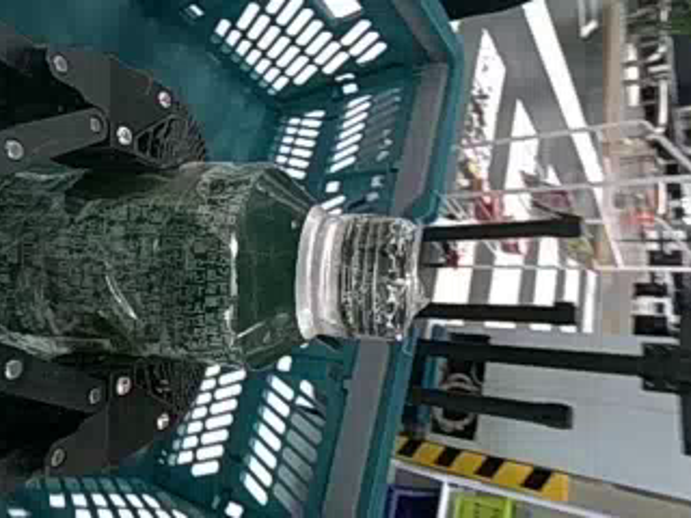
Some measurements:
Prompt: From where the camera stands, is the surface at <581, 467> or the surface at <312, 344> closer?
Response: Going with the surface at <312, 344>.

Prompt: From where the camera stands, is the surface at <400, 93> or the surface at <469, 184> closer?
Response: Going with the surface at <400, 93>.

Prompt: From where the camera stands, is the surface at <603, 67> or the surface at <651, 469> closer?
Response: Going with the surface at <651, 469>.

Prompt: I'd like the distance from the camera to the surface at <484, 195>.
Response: 1.81m from the camera.

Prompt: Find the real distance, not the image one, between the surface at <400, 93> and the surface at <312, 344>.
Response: It comes to 0.25m.

